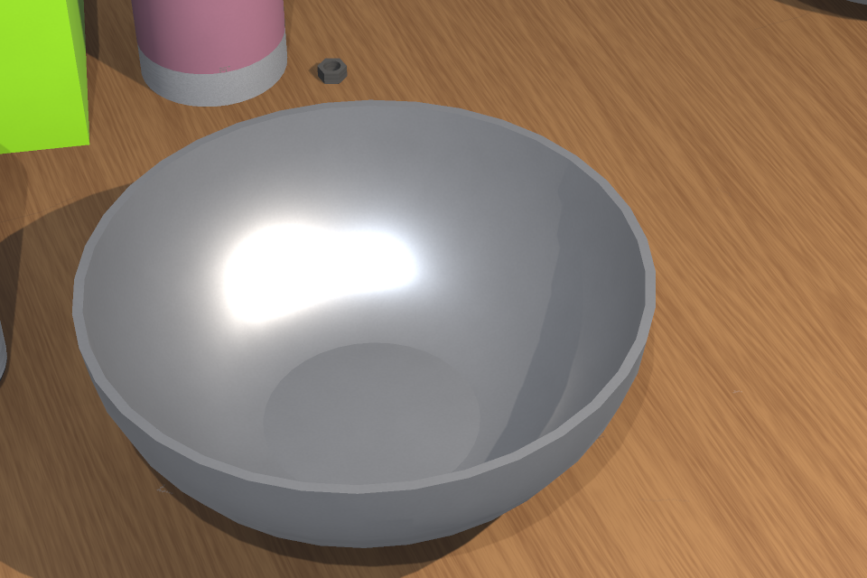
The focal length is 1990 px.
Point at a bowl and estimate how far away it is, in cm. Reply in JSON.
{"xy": [365, 318], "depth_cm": 64.5}
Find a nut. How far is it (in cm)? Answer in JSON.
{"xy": [331, 70], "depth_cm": 75.4}
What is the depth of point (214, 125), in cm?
73.1
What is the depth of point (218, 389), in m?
0.618
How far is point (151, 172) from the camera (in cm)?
61.1
